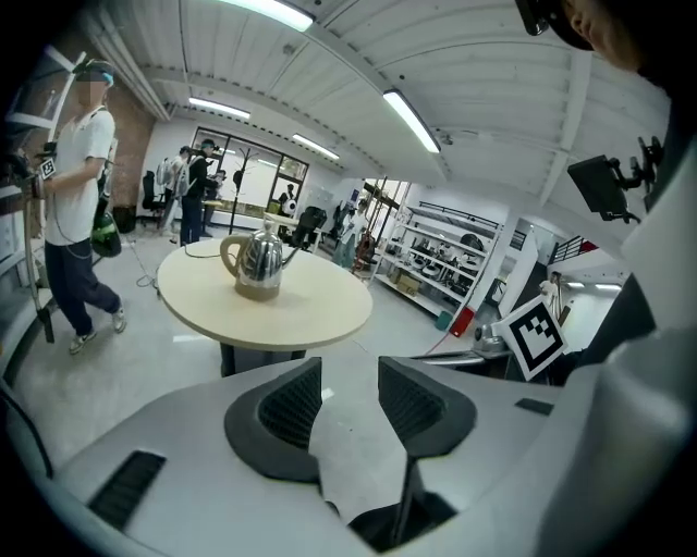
Depth estimate for the surface at <496, 213>, please. Answer in cm. Answer in JSON.
=> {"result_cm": 493}
Depth of the surface at <482, 176> from the viewer (cm)? Answer in JSON.
=> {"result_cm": 230}
Camera distance of the surface at <472, 214> (cm)? Answer in JSON.
=> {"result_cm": 557}
What's the extra depth of the surface at <447, 256> beyond the surface at <432, 141> (cm)? Answer in JSON.
=> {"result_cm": 135}
What is the distance between the camera and the surface at <392, 160> (cm)? Answer in JSON.
=> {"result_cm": 338}
